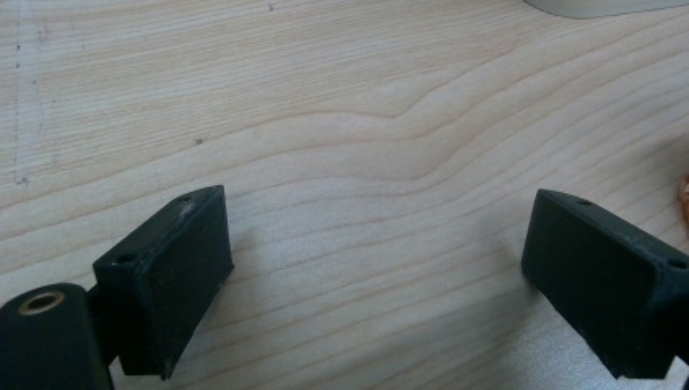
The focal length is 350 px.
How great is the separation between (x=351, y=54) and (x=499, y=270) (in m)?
0.094

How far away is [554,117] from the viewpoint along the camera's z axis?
12.3 centimetres

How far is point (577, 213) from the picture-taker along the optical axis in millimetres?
74

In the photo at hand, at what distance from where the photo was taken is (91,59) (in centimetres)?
13.7

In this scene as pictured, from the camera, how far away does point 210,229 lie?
3.27 inches

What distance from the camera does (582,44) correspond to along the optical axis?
0.138m

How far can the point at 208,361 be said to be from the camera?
9.2 cm

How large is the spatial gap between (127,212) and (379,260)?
0.079 metres

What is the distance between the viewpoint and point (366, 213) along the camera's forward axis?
0.356 ft

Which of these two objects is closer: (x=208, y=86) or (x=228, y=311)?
(x=228, y=311)

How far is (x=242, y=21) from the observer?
14.5cm

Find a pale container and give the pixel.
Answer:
(600, 5)

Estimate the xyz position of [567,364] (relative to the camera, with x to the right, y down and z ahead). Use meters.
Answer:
(0.058, 0.044, 0.090)

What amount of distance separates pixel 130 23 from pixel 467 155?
14.4 cm

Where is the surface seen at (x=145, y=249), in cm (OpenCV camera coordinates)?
(-3.7, 1.0, 6.5)

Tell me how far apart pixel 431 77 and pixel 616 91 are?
0.222 feet

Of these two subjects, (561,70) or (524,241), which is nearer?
(524,241)

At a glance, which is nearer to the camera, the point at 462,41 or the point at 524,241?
the point at 524,241
